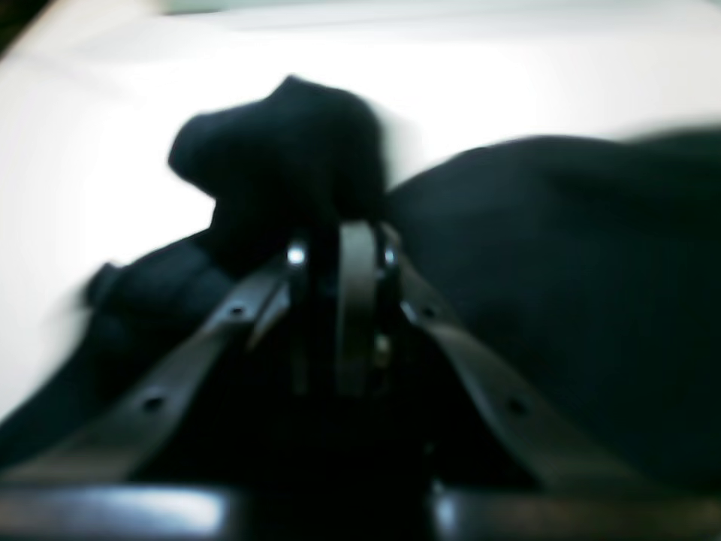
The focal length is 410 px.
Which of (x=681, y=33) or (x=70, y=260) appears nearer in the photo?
(x=70, y=260)

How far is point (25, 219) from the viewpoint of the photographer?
0.327 m

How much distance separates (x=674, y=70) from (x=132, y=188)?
55.2 centimetres

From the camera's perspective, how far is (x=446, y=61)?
18.31 inches

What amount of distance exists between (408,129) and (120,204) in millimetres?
263

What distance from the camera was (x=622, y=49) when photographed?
47.4cm

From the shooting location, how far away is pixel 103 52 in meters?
0.519

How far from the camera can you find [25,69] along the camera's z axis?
0.513 m

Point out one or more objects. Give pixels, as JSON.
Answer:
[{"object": "t-shirt", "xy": [596, 301]}]

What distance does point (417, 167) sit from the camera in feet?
1.142

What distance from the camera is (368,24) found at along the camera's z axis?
1.740 feet

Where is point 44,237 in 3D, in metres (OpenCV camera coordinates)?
(-0.256, -0.027, 0.313)

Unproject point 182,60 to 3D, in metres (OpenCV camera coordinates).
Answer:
(-0.220, -0.260, 0.492)

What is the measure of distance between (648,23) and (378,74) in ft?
1.126

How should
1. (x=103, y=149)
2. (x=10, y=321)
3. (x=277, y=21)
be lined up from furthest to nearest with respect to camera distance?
(x=277, y=21) > (x=103, y=149) > (x=10, y=321)

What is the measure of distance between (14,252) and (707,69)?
0.677 m

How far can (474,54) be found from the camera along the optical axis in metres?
0.473
